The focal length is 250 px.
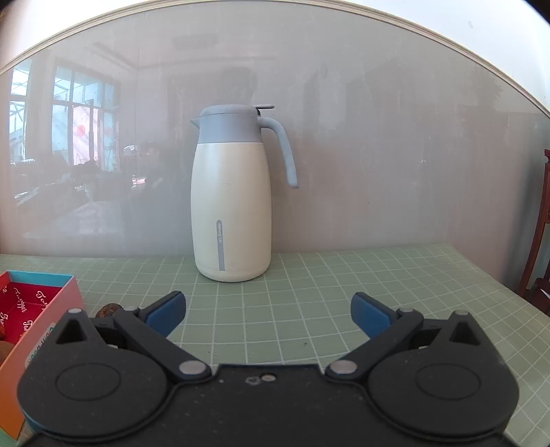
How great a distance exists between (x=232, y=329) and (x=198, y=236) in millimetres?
159

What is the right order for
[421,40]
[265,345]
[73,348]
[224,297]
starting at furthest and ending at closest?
[421,40], [224,297], [265,345], [73,348]

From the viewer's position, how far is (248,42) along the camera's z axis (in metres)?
0.39

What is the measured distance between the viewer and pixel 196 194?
14.51 inches

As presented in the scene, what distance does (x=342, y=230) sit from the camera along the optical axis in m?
0.52

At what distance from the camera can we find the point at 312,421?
0.04 m

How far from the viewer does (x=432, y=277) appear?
0.39 metres

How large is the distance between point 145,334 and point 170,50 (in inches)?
20.40

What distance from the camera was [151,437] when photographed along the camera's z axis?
0.107ft

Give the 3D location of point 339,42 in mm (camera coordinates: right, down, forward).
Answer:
(143, -388, 398)

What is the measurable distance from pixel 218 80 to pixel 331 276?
1.333 feet

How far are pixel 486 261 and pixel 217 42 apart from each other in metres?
0.96

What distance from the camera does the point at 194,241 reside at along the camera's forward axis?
0.40 metres

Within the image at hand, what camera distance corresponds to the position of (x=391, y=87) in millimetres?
435

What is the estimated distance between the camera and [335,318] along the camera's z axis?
30.6 centimetres

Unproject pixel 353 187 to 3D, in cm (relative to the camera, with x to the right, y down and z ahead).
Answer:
(17.1, -9.4, 49.6)

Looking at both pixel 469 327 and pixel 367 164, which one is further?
pixel 367 164

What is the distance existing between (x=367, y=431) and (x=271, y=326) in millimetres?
270

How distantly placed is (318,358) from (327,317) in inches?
2.92

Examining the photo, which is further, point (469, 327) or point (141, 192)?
point (141, 192)

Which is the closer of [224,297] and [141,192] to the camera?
[224,297]

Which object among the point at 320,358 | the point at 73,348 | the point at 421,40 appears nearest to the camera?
the point at 73,348

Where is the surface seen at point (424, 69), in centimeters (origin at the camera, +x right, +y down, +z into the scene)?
(35.9, -38.1, 42.2)
